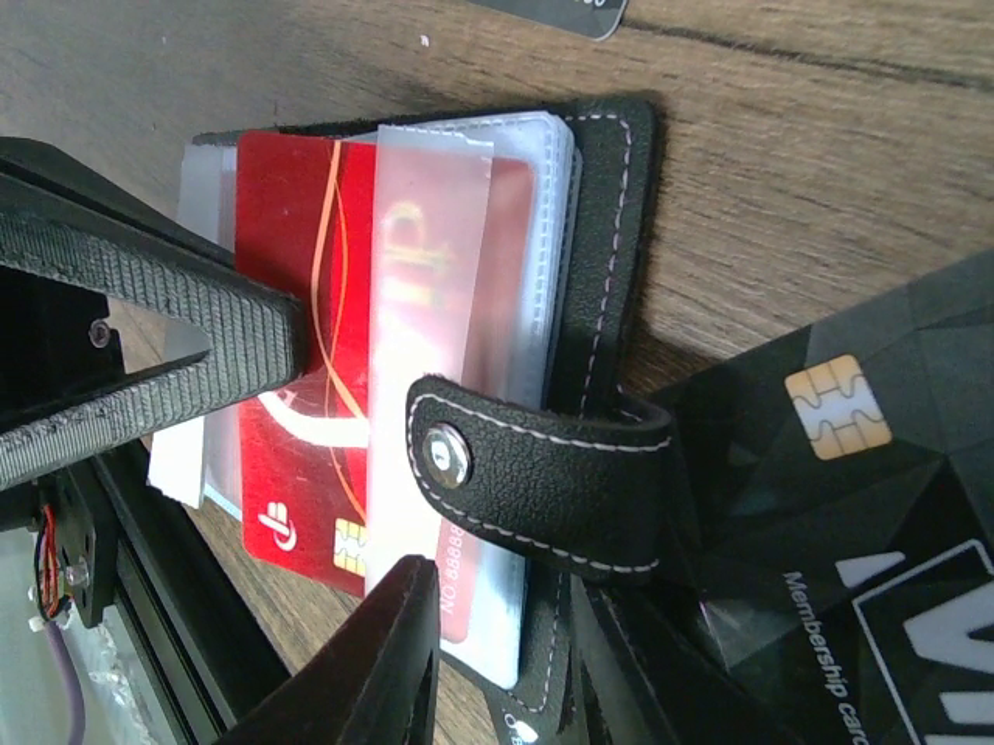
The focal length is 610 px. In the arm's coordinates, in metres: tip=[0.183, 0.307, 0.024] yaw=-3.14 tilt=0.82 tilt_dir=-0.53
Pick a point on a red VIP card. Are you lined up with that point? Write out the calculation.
Red VIP card: at (305, 187)
Going straight down, the gripper lands at: (517, 584)
Gap right in the image: about -0.035 m
Gap up in the image: about 0.065 m
Image right, in the arm's axes = (cos(yaw), sin(yaw)) = (cos(-3.14), sin(-3.14)) = (-1.000, -0.002)
Image up, in the arm's axes = (-sin(yaw), cos(yaw)) = (0.002, -1.000)
Move = gap right * image right + gap up * image up = -0.035 * (-1.000, -0.002) + 0.065 * (0.002, -1.000) = (0.035, -0.065) m
New position = tip + move = (0.183, 0.307) + (0.035, -0.065) = (0.218, 0.242) m
Distance to move = sqrt(0.035^2 + (-0.065)^2) = 0.074 m
Lined up (within 0.02 m)? 0.074 >= 0.02, so no
